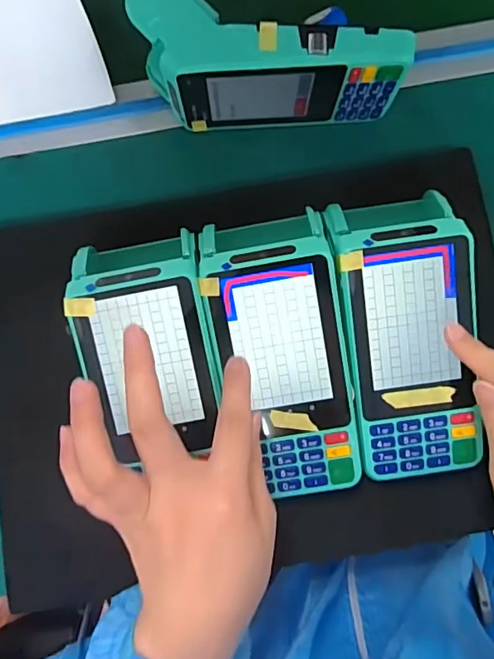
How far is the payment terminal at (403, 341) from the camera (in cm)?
30.0
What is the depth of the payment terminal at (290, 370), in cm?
30.0
